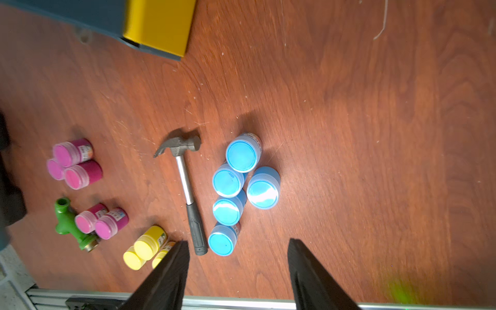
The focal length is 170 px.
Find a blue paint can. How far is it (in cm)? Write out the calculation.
Location: (264, 185)
Edge pixels: (259, 208), (268, 167)
Size in pixels = √((268 - 259)² + (208 - 167)²) = 42 px
Real size ≈ 4.2 cm
Depth = focal length · real size / size in pixels = 170 · 4.2 / 42 = 17.0 cm
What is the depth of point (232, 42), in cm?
17.0
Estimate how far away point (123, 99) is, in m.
0.226
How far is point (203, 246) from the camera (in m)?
0.250
